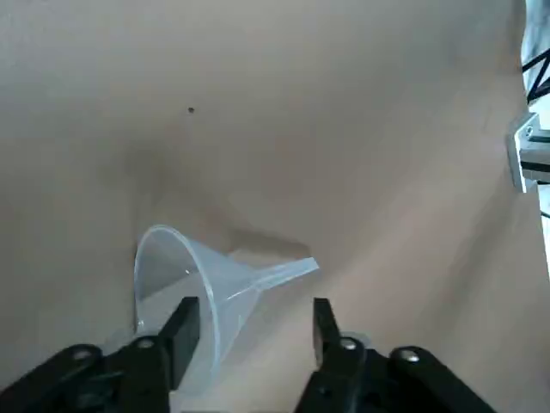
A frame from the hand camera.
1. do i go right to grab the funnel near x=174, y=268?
No.
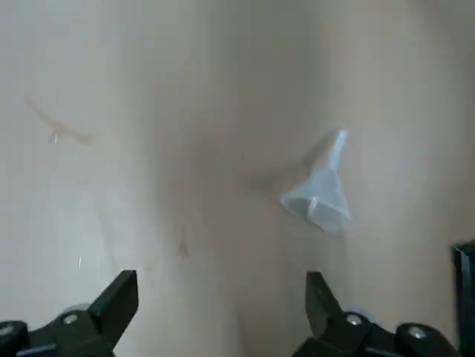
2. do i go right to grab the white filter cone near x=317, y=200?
Yes.
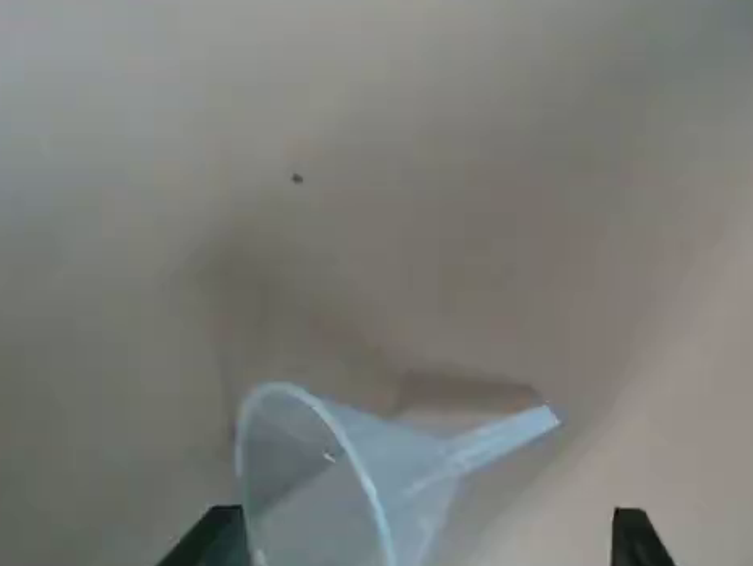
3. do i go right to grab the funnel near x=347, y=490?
No.
